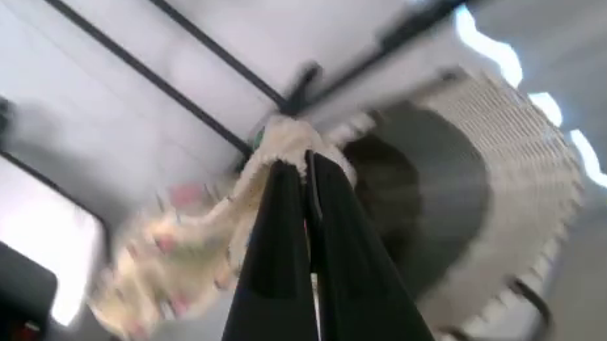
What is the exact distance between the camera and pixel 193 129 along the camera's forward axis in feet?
2.882

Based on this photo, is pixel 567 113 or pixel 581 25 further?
pixel 567 113

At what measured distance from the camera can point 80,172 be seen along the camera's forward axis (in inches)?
30.63

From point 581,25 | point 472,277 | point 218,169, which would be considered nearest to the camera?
point 472,277

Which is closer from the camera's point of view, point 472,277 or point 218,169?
point 472,277

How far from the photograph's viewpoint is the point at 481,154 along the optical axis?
78.1cm

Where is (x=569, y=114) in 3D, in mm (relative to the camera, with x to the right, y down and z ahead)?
(752, -158, 1269)

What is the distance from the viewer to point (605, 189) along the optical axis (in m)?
1.397

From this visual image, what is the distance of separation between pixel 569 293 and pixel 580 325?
3.76 inches

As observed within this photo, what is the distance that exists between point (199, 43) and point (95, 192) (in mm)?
380

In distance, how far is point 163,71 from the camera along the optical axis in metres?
0.867

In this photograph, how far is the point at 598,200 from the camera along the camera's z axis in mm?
1392

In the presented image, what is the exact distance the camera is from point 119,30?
0.840 m

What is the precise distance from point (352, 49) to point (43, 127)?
0.713 metres

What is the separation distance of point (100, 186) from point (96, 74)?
0.734 feet

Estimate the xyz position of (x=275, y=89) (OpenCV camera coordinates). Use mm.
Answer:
(-64, -183, 968)

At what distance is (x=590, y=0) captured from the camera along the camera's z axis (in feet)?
3.306

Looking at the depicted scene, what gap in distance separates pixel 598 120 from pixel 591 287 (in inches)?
17.88

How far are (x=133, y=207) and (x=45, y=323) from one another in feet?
1.060

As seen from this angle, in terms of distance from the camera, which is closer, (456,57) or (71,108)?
(71,108)

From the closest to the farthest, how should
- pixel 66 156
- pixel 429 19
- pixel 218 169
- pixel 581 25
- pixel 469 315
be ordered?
pixel 429 19, pixel 469 315, pixel 66 156, pixel 218 169, pixel 581 25

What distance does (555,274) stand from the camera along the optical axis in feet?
4.130

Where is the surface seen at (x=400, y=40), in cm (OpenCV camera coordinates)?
(11.3, -15.4, 51.6)
